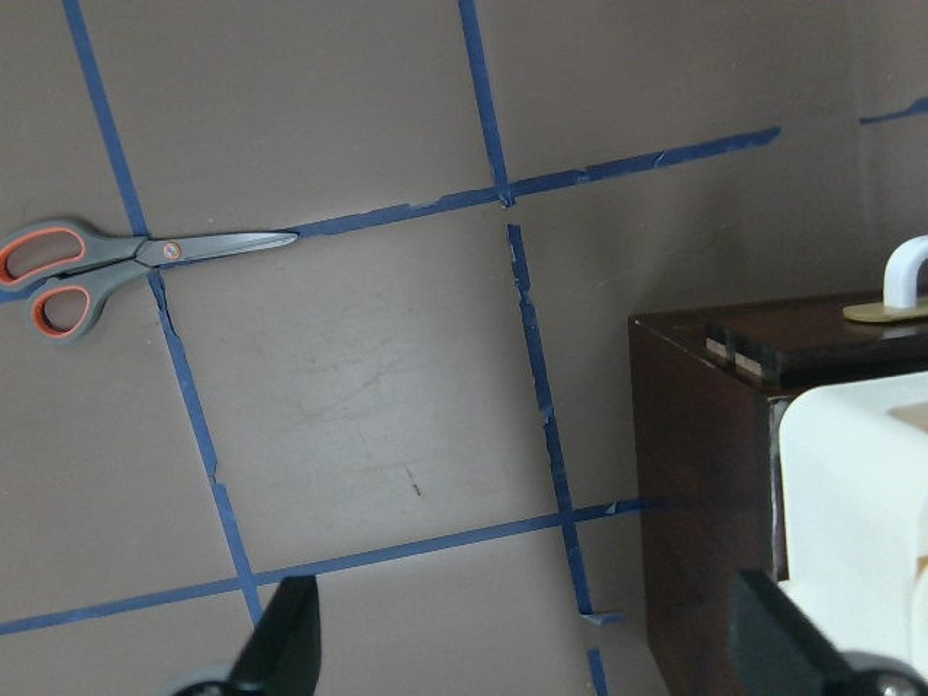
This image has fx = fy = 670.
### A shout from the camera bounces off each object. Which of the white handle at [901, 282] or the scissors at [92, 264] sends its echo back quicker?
the white handle

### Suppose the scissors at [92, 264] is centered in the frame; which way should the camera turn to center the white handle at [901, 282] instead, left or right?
right

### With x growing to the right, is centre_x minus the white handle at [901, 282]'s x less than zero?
yes

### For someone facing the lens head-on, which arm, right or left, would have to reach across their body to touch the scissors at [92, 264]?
left

